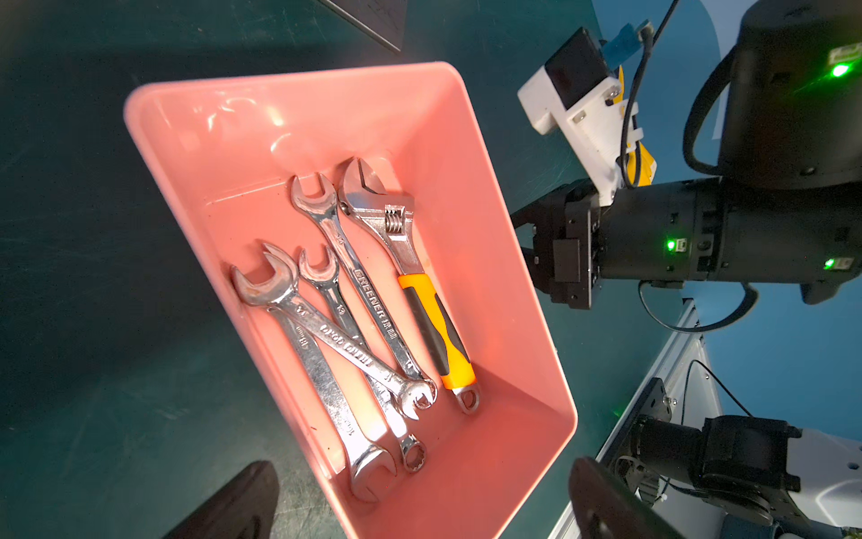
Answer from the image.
- the box located at column 209, row 140 vertical displacement from end effector boresight, wrist camera: 79mm up
- the box located at column 209, row 140 lateral position vs fingertips: 93mm to the left
- forward TCP travel left to the box located at column 209, row 140: 76mm
